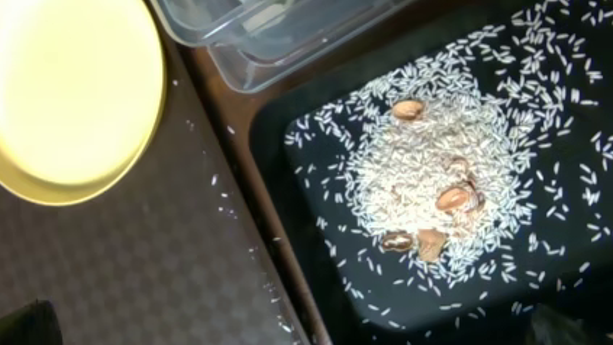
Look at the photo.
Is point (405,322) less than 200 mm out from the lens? No.
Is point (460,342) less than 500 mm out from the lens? Yes.
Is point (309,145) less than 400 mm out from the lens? Yes.
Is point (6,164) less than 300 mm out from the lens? No.
